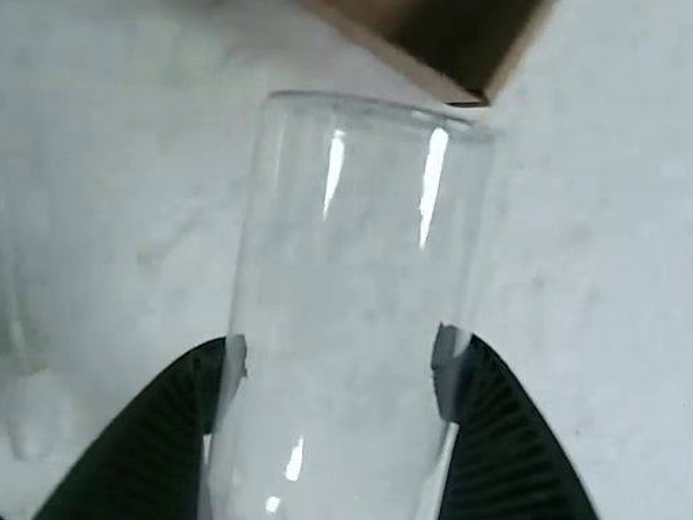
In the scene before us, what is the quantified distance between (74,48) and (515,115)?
16.4 centimetres

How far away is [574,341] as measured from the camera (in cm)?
25.9

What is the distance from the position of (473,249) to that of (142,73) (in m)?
0.142

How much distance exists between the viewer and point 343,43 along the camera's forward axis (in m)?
0.230

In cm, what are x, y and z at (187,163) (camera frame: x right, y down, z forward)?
(-6.0, -3.6, 23.5)

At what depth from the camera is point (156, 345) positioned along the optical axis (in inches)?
9.78

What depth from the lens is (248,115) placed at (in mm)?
233

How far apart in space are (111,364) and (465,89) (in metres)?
0.172

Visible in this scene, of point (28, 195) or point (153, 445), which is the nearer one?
point (153, 445)

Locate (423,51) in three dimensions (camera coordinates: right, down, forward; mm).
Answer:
(28, -76, 228)

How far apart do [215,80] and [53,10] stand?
0.196 feet

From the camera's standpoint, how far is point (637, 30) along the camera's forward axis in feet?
0.776

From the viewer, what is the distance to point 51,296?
0.242 metres

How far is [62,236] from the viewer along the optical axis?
0.237 m

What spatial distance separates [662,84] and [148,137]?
0.197 meters

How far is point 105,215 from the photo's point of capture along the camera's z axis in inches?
9.32

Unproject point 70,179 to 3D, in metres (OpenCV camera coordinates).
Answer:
(-0.103, -0.030, 0.233)

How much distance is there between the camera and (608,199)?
0.814ft

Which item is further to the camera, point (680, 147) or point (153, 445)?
point (680, 147)

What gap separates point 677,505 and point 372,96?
228mm

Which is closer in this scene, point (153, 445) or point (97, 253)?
point (153, 445)
